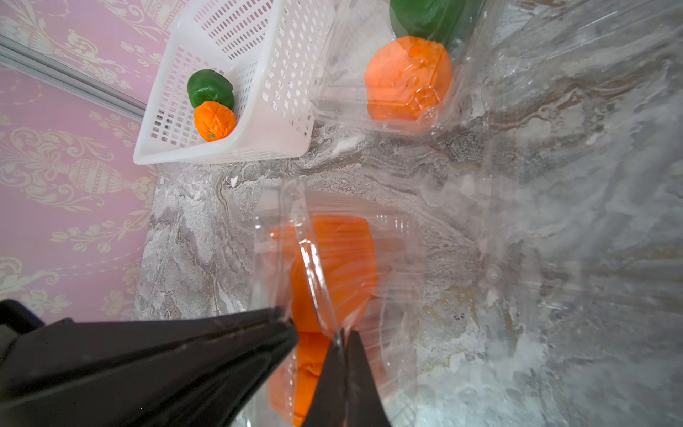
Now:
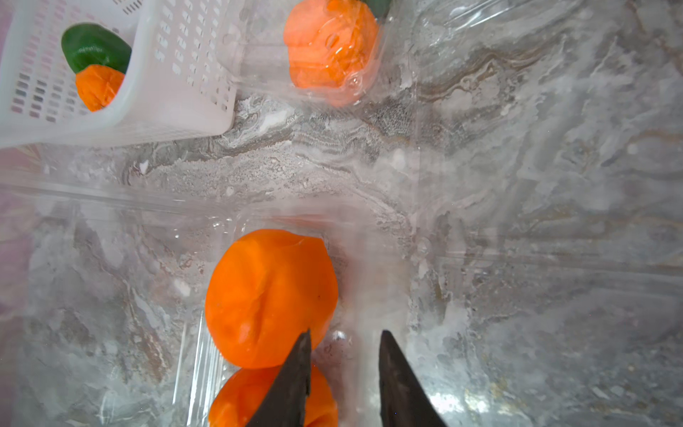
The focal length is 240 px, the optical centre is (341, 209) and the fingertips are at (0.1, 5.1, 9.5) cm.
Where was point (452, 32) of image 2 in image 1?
[529, 62]
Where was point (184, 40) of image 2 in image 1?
[282, 82]
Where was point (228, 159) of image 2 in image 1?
[304, 178]
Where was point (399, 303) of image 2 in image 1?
[464, 328]
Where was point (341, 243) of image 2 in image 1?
[403, 262]
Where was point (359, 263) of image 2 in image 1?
[422, 283]
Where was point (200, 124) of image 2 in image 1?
[285, 148]
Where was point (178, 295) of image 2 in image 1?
[254, 292]
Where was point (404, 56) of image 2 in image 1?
[477, 87]
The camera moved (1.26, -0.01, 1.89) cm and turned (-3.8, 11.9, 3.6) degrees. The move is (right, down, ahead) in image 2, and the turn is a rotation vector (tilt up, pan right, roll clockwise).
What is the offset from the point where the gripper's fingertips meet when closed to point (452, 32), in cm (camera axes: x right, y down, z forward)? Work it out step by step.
In image 1: (529, 62)
Lens distortion: small
Corrected for the turn = (529, 62) rotated by (3.8, -11.9, -3.6) degrees = (456, 50)
Parallax in y = 50 − 32 = 18 px
Pixels from centre = 50 − 209 = -159 px
Depth = (focal length × move down − pixels from centre × move ahead) / parallax = (240 × (-0.01) − (-159) × 1.89) / 18 = (-2.4 − (-300.51)) / 18 = 298.11 / 18 = 16.6 cm
Right of the camera ≈ 7.7 cm
Down from the camera ≈ -11.5 cm
From the fingertips = (right, down, depth) − fingertips = (7.7, -11.5, 16.6) − (0.1, 5.1, 9.5) = (7.6, -16.6, 7.1) cm
Between the fingers? no
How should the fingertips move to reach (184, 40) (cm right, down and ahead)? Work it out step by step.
In image 1: (282, 82)
Lens distortion: small
Corrected for the turn = (282, 82) rotated by (3.8, -11.9, -3.6) degrees = (212, 55)
Parallax in x = 212 − 184 = 28 px
Pixels from centre = 212 − 341 = -129 px
Depth = (focal length × move right − pixels from centre × move ahead) / parallax = (240 × 1.26 − (-129) × 1.89) / 28 = (302.4 − (-243.81)) / 28 = 546.21 / 28 = 19.5 cm
Right of the camera ≈ -12.8 cm
Down from the camera ≈ -12.9 cm
From the fingertips = (right, down, depth) − fingertips = (-12.8, -12.9, 19.5) − (0.1, 5.1, 9.5) = (-12.9, -18.0, 10.0) cm
Between the fingers? no
